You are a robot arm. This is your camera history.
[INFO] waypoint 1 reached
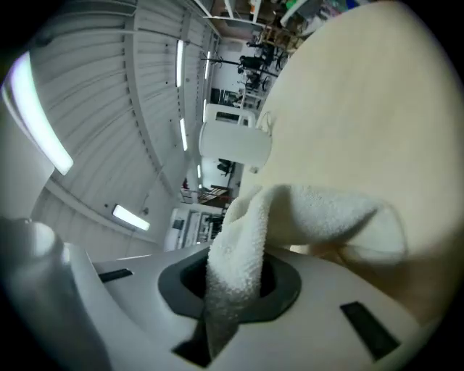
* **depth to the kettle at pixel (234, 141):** 0.344 m.
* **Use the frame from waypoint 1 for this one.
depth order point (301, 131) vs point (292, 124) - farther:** Point (292, 124).
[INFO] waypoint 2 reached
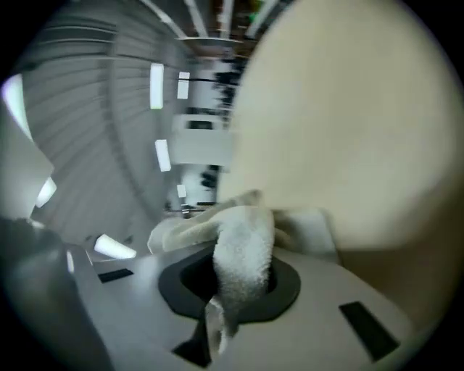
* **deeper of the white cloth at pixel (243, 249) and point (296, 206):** Point (296, 206).
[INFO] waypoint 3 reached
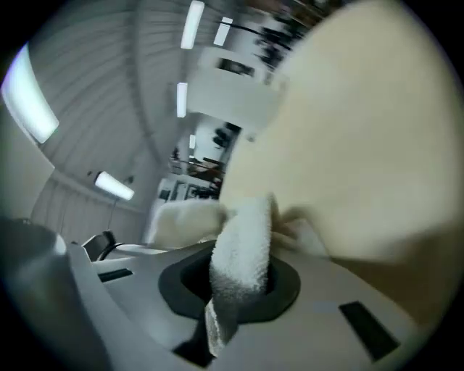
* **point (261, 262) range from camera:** 0.061 m.
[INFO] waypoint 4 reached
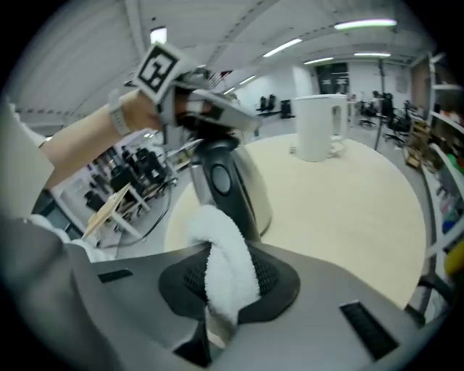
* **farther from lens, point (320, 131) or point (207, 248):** Point (320, 131).
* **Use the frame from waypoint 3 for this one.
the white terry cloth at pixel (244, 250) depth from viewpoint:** 0.071 m.
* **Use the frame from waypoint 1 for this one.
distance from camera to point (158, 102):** 1.892 m.
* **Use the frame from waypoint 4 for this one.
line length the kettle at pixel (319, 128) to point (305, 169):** 0.154 m.
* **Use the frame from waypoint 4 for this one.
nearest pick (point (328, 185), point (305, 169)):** Point (328, 185).
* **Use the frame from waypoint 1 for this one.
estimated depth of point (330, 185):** 0.119 m.
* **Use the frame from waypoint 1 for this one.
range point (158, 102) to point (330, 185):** 3.231 m.
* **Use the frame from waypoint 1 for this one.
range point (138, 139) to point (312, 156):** 2.736 m.
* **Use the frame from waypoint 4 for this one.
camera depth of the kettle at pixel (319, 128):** 0.296 m.
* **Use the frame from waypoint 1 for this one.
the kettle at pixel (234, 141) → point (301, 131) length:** 0.207 m.
